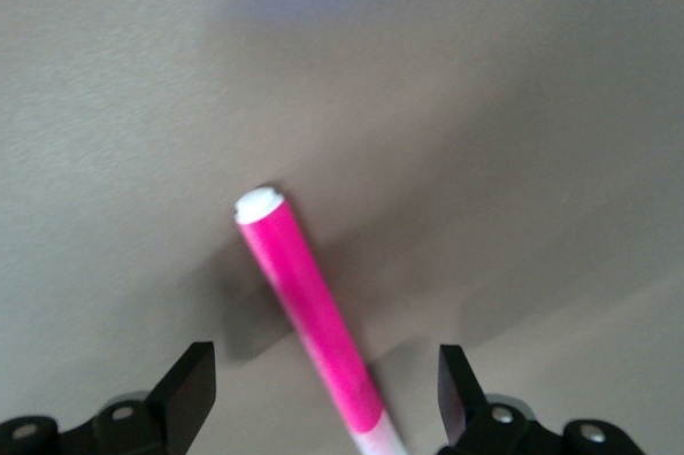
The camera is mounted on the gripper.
Q1. For the next grasp on the magenta-pink pen near x=263, y=216, shift left or shift right?
(A) left (B) right
A1. (A)

